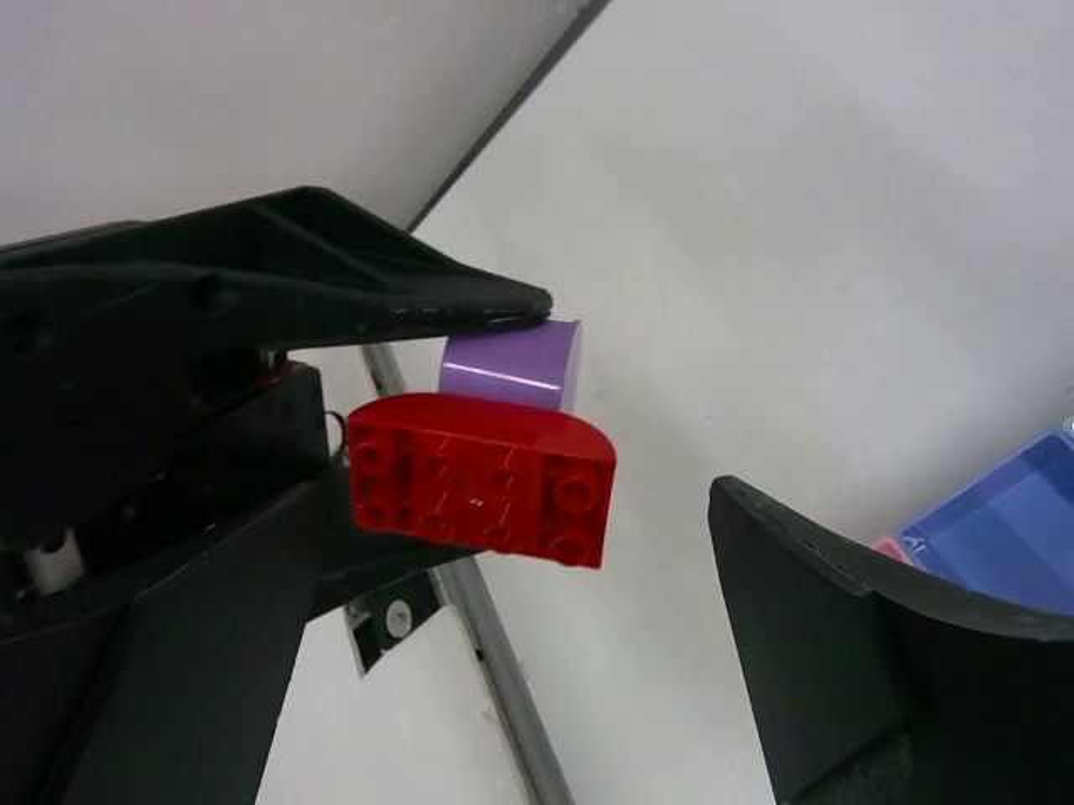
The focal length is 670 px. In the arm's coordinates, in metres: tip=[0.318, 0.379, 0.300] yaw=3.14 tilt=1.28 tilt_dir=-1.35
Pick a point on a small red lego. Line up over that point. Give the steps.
Small red lego: at (460, 470)
Spot straight below the gripper: (523, 494)
Error right in the image ≈ -0.013 m
Error up in the image ≈ 0.006 m
Image right, in the arm's axes = (cos(yaw), sin(yaw)) = (cos(3.14), sin(3.14)) = (-1.000, 0.002)
Image up, in the arm's axes = (-sin(yaw), cos(yaw)) = (-0.002, -1.000)
Move = error right · image right + error up · image up = -0.013 · (-1.000, 0.002) + 0.006 · (-0.002, -1.000) = (0.013, -0.006) m
Goal = tip + move = (0.318, 0.379) + (0.013, -0.006) = (0.331, 0.373) m
Distance to move = √(0.013² + (-0.006)²) = 0.014 m
Lined up to begin with (within 0.02 m)? 0.014 < 0.02, so yes
